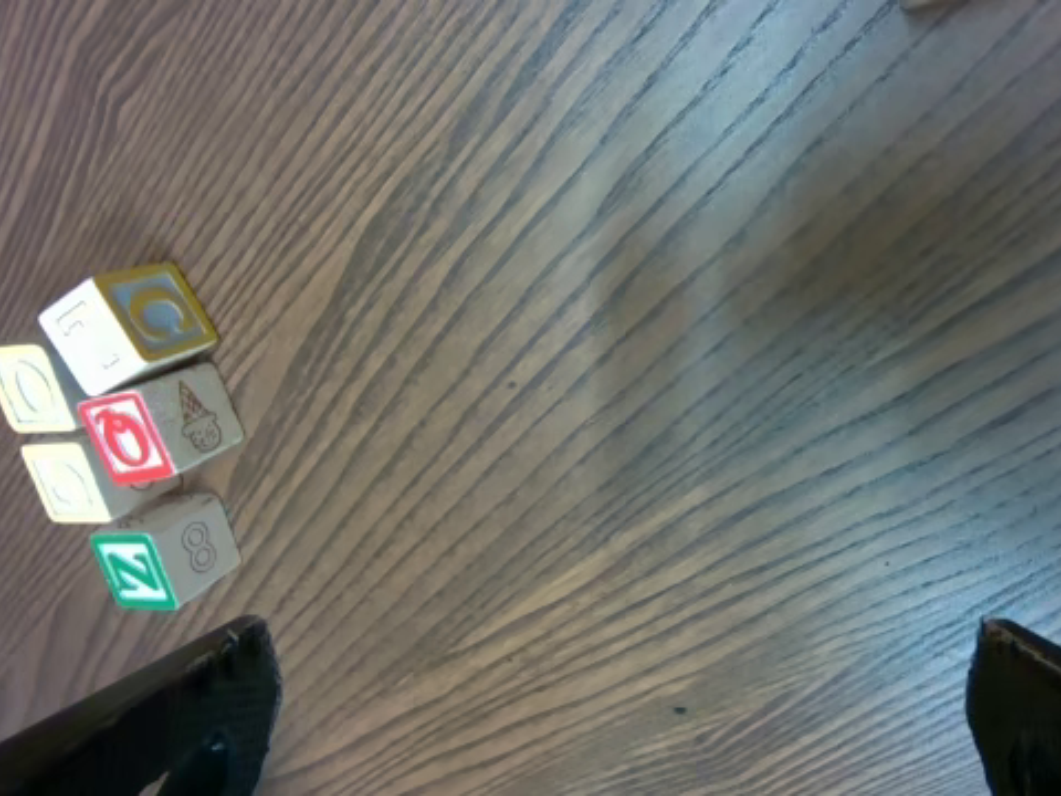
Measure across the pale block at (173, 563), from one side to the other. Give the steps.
Actual span ≈ 3.8 cm
Edge pixels: (147, 507), (191, 601)
Span in the image = sqrt((191 - 147)^2 + (601 - 507)^2) = 104 px
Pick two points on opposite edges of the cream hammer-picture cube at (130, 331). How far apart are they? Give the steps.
Actual span ≈ 3.1 cm
Edge pixels: (101, 275), (150, 371)
Span in the image = sqrt((150 - 101)^2 + (371 - 275)^2) = 108 px
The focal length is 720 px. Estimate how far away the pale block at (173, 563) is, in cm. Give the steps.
Distance = focal length * actual span / span in the image = 720 * 3.8 / 104 = 26.3 cm
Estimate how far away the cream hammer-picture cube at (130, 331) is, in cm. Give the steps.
Distance = focal length * actual span / span in the image = 720 * 3.1 / 108 = 20.7 cm
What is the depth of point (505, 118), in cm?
18.7
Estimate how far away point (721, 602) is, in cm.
21.8
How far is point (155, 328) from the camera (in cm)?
22.0
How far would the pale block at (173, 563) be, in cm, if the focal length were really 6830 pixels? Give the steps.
Distance = focal length * actual span / span in the image = 6830 * 3.8 / 104 = 249.6 cm
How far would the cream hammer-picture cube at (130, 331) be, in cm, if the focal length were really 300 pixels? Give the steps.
Distance = focal length * actual span / span in the image = 300 * 3.1 / 108 = 8.6 cm
